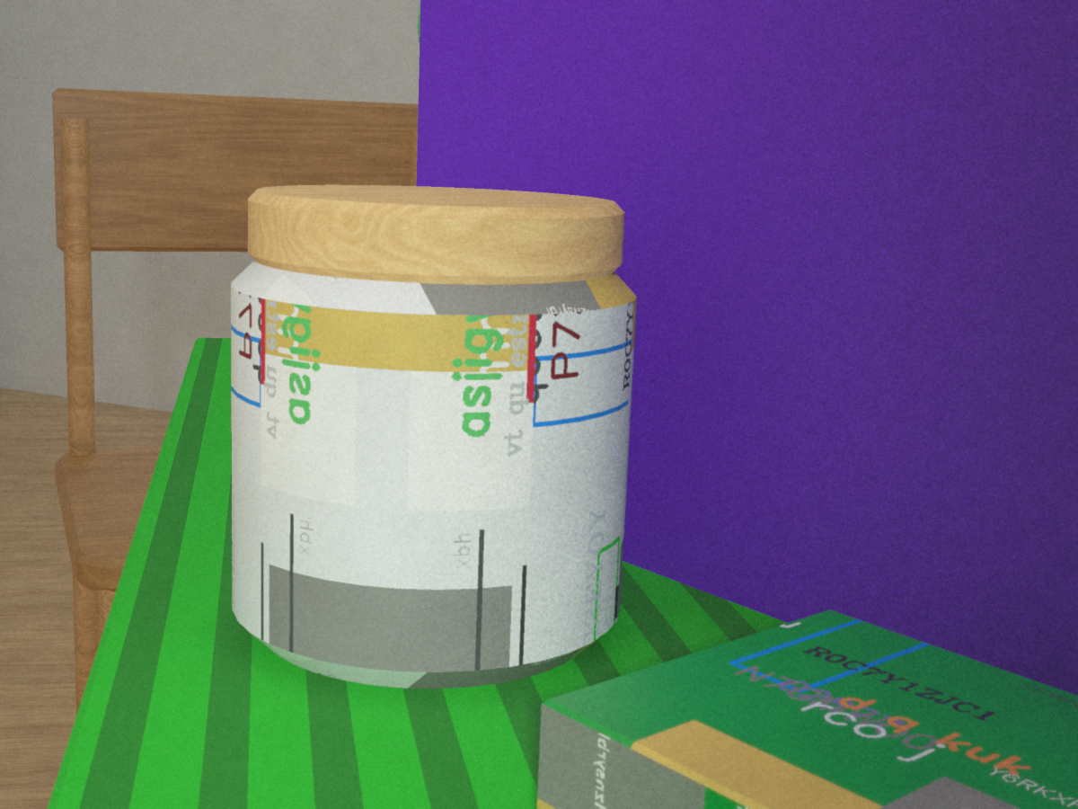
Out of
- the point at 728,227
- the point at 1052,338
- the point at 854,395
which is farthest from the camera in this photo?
the point at 728,227

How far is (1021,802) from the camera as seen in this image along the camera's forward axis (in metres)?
0.185

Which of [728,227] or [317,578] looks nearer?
[317,578]

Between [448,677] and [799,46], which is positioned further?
[799,46]

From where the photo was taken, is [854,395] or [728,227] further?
[728,227]

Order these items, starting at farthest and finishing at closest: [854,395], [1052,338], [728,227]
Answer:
1. [728,227]
2. [854,395]
3. [1052,338]

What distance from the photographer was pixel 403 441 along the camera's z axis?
0.874ft

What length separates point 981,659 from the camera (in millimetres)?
290

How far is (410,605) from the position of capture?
0.273m

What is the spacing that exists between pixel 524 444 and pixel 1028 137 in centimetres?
11.5

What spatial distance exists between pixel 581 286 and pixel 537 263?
1.4 centimetres

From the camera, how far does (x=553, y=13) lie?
371mm

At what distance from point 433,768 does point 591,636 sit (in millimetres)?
57

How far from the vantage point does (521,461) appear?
0.893 ft

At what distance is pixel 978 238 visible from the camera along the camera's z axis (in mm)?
281

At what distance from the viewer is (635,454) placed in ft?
1.193

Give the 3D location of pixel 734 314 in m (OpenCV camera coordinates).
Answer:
(0.047, -0.022, 0.333)

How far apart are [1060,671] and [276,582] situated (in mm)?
158

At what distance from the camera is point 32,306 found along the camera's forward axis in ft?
13.322

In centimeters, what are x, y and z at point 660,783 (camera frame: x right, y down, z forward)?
(1.7, 5.3, 19.4)

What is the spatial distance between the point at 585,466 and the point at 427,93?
6.95 inches

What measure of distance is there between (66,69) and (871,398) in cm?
393.8

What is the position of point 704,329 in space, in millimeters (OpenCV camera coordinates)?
(41, -18, 341)
